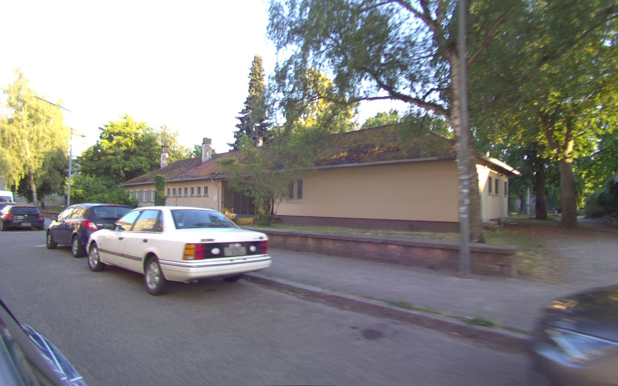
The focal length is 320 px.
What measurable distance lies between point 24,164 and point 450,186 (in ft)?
146

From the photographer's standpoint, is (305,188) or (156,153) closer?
(305,188)

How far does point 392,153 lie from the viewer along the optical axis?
15.8 metres

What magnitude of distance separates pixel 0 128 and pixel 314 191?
36.9m

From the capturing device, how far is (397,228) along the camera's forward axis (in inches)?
604

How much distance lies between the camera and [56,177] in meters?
38.8

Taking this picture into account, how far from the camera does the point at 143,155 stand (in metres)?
43.2

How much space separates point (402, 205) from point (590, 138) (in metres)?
10.6

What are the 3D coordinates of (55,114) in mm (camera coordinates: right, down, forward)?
(-30764, -9356, 39775)

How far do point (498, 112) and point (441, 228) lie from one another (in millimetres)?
6668

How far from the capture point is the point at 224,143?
1709 inches

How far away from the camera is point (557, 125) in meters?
16.3

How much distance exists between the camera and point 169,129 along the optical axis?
207 feet

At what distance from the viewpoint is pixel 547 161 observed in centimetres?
2216

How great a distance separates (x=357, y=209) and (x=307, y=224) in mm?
3532

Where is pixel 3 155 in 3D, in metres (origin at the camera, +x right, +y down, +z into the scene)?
(-32.03, -3.75, 34.19)

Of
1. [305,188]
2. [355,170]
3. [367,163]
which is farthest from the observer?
[305,188]

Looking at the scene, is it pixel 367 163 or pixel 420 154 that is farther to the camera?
pixel 367 163

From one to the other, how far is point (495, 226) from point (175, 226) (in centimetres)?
1470

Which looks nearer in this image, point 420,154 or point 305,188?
point 420,154

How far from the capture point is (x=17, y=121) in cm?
3585

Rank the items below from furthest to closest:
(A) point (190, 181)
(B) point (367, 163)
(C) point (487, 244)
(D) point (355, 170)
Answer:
(A) point (190, 181) → (D) point (355, 170) → (B) point (367, 163) → (C) point (487, 244)

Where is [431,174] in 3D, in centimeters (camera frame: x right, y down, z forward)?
(570, -74, 1433)
